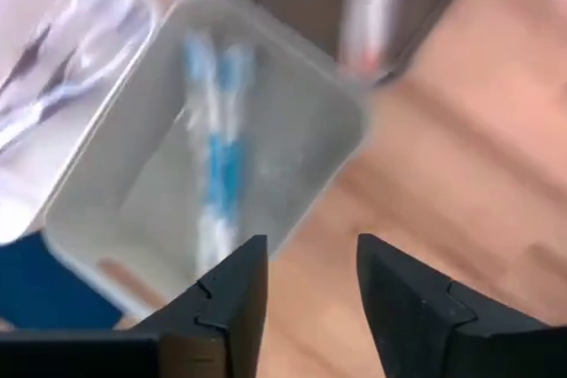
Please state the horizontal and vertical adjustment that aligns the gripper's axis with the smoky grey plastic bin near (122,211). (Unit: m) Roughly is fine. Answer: 0.15 m to the left, 0.07 m down
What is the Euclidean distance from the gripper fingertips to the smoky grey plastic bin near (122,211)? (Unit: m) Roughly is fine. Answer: about 0.25 m
